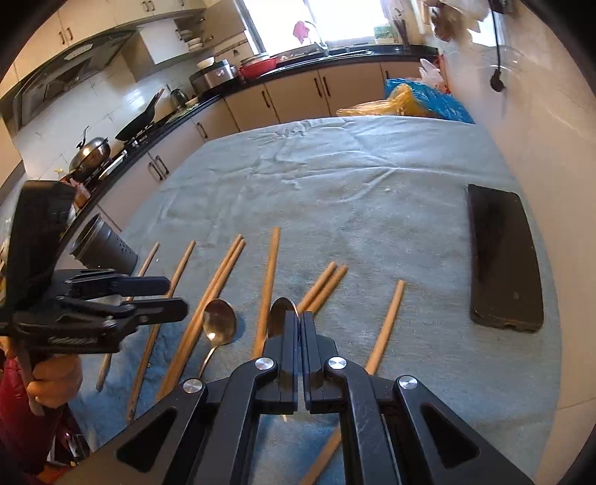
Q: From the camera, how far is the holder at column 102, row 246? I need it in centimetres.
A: Around 24.4 cm.
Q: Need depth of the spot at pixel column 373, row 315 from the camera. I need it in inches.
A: Around 6.4 in.
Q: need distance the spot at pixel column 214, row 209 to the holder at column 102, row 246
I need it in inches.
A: Best guess: 7.2 in.
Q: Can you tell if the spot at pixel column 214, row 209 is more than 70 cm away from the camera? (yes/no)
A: no
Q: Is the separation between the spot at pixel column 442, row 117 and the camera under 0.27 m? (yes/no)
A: no
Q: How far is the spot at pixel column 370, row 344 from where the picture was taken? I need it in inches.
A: Its depth is about 5.9 in.
